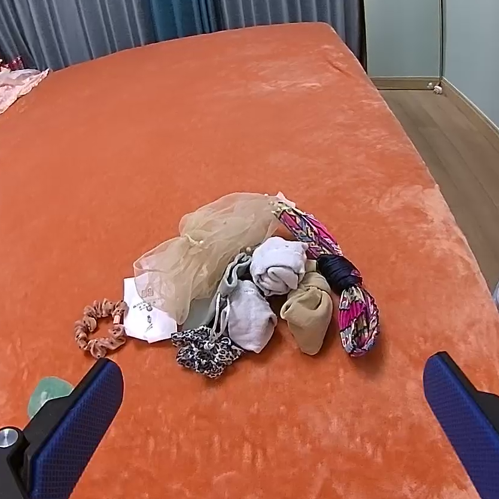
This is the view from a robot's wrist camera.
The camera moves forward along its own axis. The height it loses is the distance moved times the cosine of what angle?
45°

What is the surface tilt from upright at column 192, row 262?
40°

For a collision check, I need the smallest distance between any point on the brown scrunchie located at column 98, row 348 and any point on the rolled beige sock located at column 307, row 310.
174 mm

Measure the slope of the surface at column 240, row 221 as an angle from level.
52°

